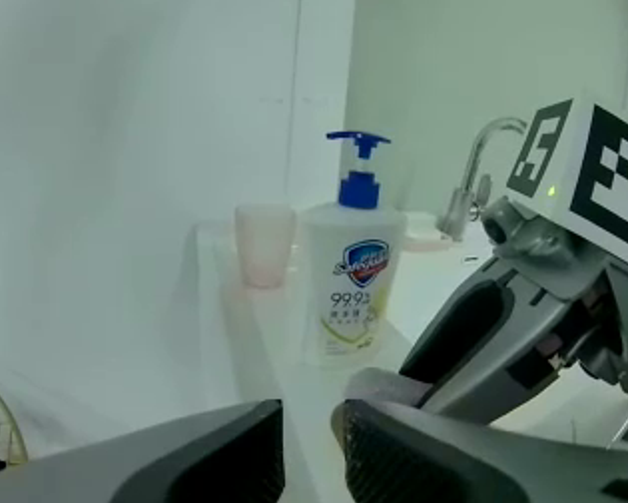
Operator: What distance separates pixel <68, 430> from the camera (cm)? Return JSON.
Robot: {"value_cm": 56.8}
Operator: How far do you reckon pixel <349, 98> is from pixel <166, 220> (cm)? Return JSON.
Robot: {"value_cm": 48.0}
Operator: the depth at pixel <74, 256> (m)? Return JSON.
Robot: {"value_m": 0.455}
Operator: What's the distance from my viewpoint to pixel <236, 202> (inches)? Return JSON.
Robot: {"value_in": 20.0}
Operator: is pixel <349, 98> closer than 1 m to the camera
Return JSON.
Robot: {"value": true}
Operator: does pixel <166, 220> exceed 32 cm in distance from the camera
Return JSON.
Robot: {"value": true}
